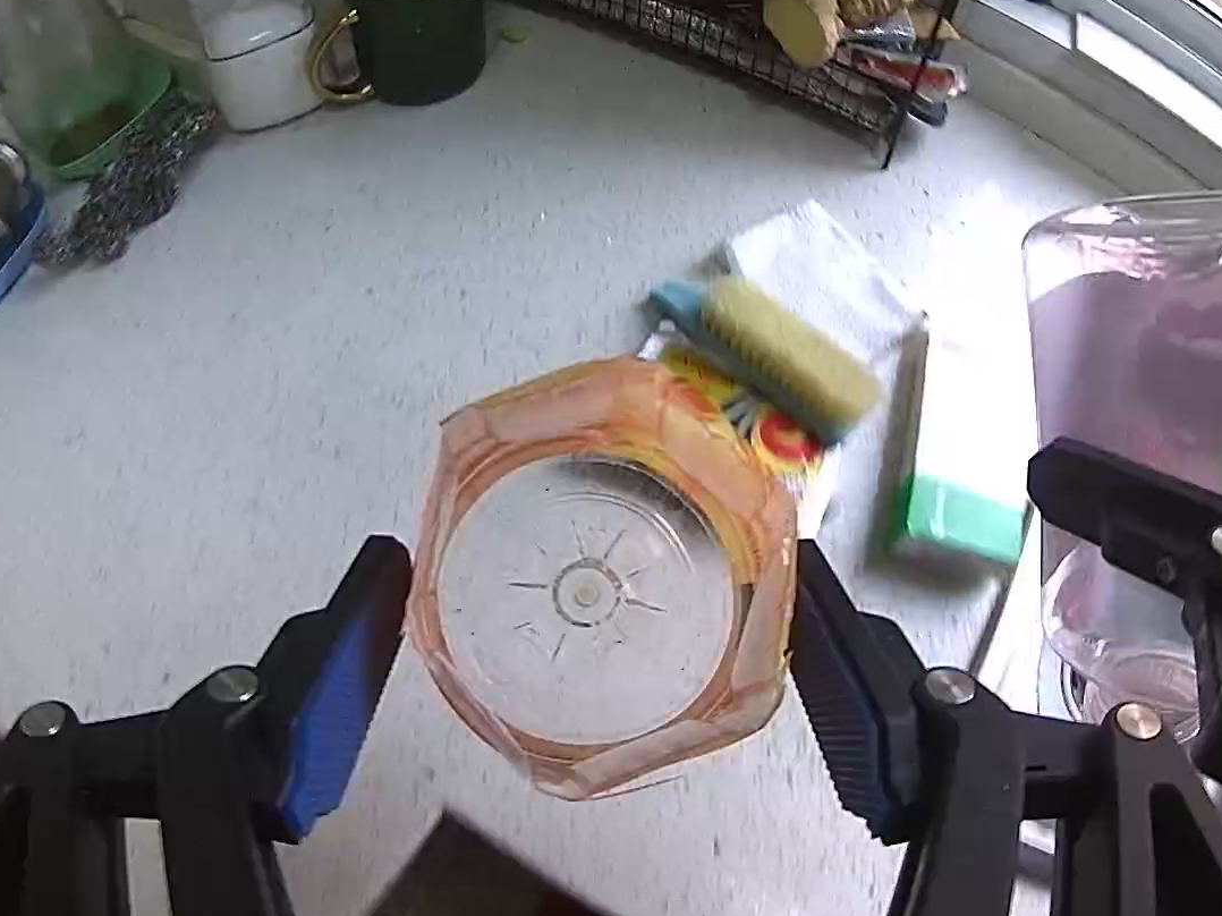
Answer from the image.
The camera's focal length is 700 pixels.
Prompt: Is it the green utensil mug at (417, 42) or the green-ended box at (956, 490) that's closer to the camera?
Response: The closer one is the green-ended box.

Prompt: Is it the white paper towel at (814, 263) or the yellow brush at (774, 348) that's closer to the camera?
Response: The closer one is the yellow brush.

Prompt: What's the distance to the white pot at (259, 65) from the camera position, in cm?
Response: The depth is 35 cm.

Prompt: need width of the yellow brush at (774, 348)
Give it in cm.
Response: Maybe 4 cm.

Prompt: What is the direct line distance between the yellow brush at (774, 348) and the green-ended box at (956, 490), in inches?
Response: About 4 in, straight-line.

